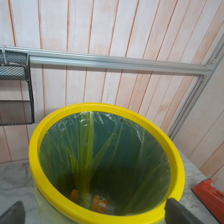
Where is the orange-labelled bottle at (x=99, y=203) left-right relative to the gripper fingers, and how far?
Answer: Right by 1.7 cm
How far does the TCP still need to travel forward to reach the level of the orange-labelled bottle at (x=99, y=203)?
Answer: 22.2 cm
